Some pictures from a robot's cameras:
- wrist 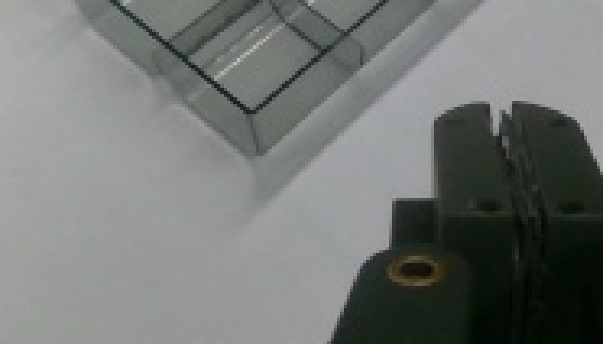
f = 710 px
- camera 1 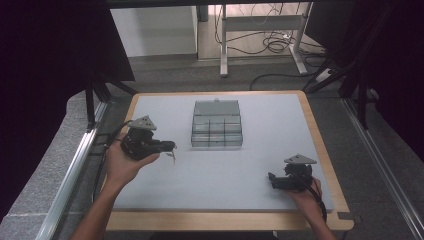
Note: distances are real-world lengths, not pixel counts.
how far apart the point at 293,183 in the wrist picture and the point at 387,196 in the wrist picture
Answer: roughly 1.6 inches
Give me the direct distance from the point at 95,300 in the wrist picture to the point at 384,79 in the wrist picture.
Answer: roughly 6.0 inches
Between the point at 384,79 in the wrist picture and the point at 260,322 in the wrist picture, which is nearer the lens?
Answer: the point at 260,322 in the wrist picture
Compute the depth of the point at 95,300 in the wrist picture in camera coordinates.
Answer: roughly 11.3 inches
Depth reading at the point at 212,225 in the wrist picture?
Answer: roughly 11.7 inches
